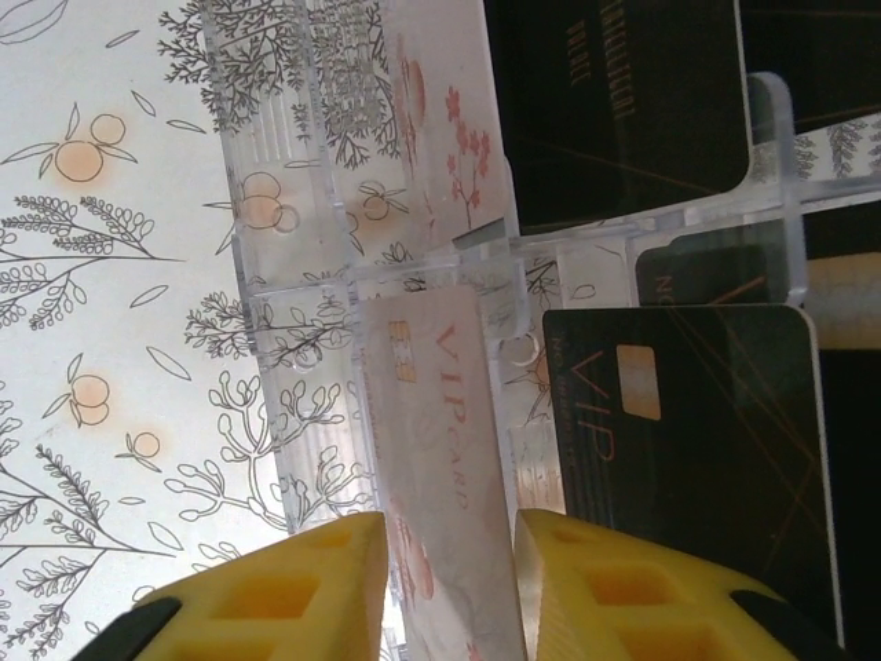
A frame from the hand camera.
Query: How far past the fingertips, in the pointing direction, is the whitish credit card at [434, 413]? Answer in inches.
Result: 0.2 inches.
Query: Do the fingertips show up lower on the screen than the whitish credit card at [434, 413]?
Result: Yes.
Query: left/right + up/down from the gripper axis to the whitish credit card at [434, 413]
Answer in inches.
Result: 0.1 inches left, 0.8 inches up.
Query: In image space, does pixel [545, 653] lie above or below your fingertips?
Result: Below.
